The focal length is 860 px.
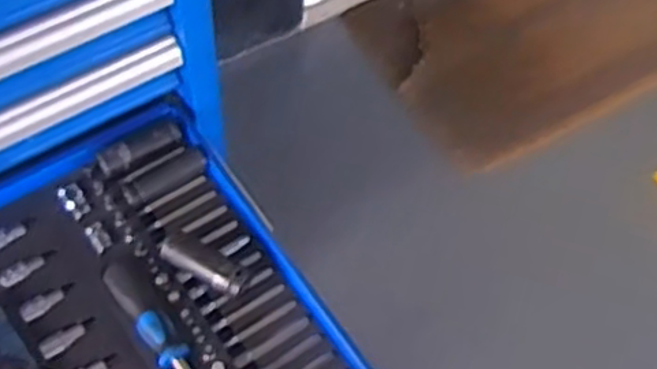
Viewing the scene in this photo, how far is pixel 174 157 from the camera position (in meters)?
0.830

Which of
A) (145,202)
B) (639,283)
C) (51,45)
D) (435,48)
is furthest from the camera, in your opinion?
(435,48)

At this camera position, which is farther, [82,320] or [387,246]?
[387,246]

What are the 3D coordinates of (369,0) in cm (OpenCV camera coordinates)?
(8.0, -35.8, 168.8)

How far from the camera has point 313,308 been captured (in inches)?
30.23

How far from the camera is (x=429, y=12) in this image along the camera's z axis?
1.676 metres

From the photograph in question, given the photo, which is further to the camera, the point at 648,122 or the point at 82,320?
the point at 648,122

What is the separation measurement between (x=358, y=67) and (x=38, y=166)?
2.878ft

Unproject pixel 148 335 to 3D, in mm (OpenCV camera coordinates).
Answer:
(-153, 128, 737)

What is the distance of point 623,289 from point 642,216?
0.141 metres

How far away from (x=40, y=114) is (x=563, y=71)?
1.136 meters

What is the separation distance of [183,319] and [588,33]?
1209 millimetres

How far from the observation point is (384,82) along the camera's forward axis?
5.248 ft

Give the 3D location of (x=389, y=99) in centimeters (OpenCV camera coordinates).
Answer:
(11.3, -15.7, 158.8)

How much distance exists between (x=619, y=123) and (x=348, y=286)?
23.33 inches

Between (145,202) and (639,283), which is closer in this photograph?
(145,202)

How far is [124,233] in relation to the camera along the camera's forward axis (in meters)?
0.798

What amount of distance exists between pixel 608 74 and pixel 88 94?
1.147m

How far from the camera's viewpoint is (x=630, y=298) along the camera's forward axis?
1.440 meters

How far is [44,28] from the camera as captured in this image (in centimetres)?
68.4

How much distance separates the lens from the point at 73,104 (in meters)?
0.783

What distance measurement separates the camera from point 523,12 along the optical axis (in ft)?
5.604

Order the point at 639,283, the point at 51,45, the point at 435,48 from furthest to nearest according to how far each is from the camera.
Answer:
the point at 435,48
the point at 639,283
the point at 51,45
